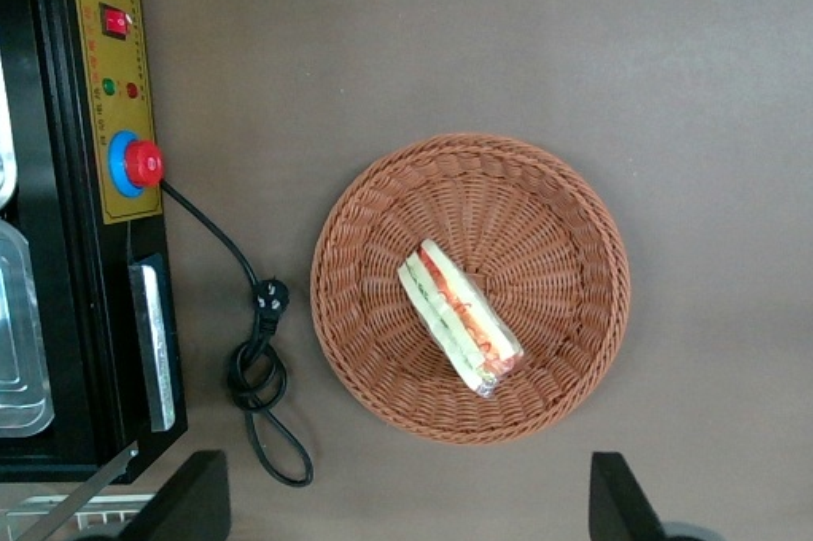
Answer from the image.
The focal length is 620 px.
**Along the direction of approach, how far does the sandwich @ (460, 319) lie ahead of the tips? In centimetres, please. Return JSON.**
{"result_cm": 36.5}

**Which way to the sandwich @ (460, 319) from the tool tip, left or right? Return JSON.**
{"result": "right"}

